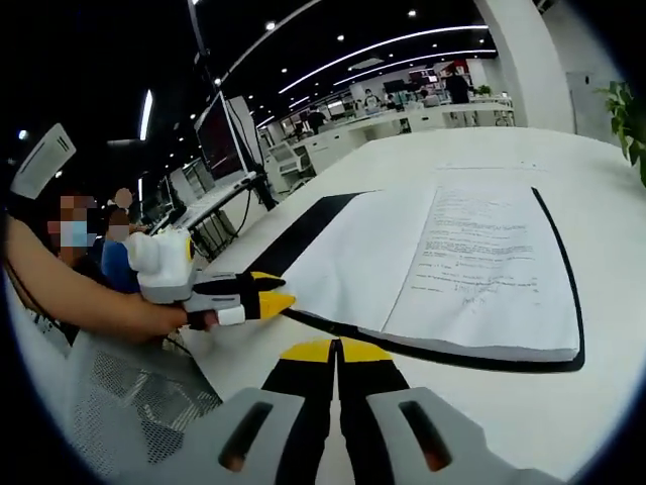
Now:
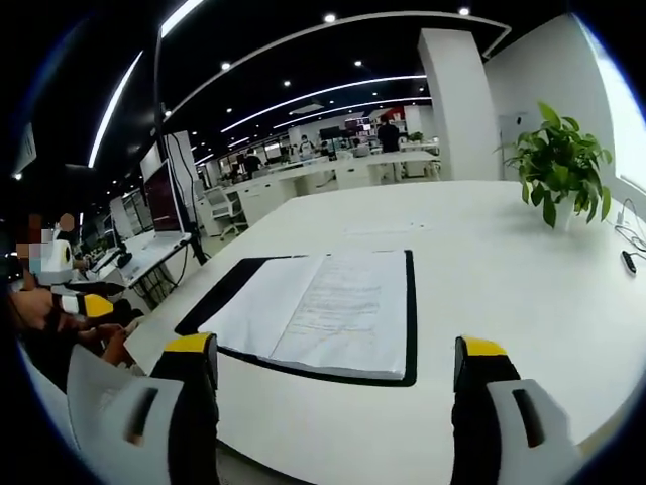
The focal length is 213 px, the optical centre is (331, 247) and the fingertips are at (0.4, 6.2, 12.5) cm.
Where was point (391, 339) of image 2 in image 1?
[560, 298]
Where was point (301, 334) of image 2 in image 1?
[433, 291]
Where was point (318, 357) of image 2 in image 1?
[469, 329]
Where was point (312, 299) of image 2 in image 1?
[438, 238]
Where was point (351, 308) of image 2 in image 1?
[497, 252]
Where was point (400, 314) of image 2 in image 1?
[559, 263]
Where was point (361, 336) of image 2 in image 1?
[523, 295]
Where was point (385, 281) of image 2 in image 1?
[526, 219]
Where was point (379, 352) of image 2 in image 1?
[551, 318]
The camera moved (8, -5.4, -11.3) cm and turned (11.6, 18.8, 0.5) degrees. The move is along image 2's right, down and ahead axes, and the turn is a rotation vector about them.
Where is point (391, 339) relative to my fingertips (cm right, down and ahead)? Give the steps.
Same point in image 1: (560, 298)
Lens distortion: too large to triangulate
Depth ≈ 25.8 cm
Right of the camera ≈ 7.9 cm
Down from the camera ≈ 12.2 cm
From the fingertips = (right, down, depth) − fingertips = (7.9, 12.2, 25.8) − (0.4, 6.2, 12.5) = (7.5, 6.0, 13.3) cm
Would closing now pinch that exact spot? no
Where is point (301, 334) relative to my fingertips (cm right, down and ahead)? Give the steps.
Same point in image 1: (433, 291)
Lens distortion: too large to triangulate
Depth ≈ 30.1 cm
Right of the camera ≈ -4.6 cm
Down from the camera ≈ 13.1 cm
From the fingertips = (right, down, depth) − fingertips = (-4.6, 13.1, 30.1) − (0.4, 6.2, 12.5) = (-5.0, 6.9, 17.6) cm
Would closing now pinch that exact spot? no
